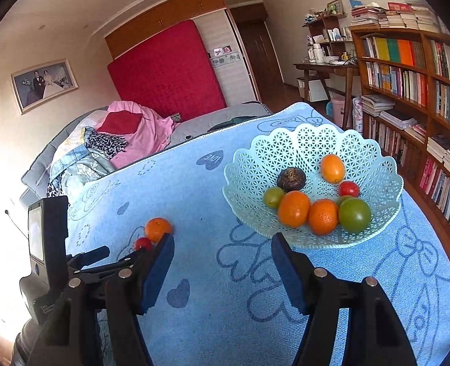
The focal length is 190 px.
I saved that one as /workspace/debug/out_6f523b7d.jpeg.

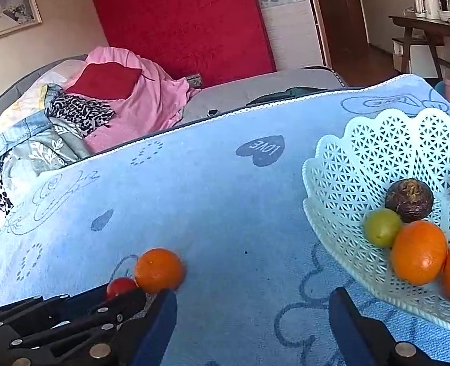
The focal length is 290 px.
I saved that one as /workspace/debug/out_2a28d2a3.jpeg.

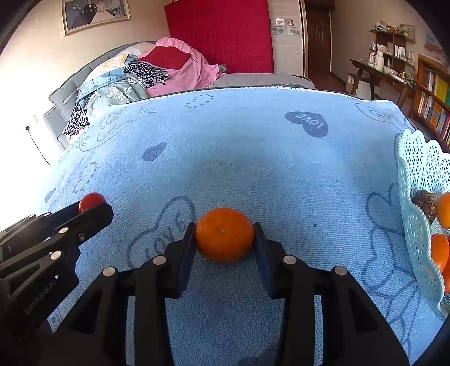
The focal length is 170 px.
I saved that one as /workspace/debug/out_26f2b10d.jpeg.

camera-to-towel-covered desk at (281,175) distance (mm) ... 158
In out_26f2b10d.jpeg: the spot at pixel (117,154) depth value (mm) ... 223
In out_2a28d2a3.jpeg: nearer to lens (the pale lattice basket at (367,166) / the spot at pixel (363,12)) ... pale lattice basket at (367,166)
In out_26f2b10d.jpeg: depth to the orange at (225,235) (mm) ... 98
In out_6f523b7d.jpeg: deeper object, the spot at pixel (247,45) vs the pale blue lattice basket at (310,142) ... spot at pixel (247,45)
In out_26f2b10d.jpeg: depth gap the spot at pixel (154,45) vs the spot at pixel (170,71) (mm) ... 371
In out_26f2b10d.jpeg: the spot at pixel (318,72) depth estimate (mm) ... 3309
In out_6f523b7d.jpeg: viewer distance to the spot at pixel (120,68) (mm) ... 2512
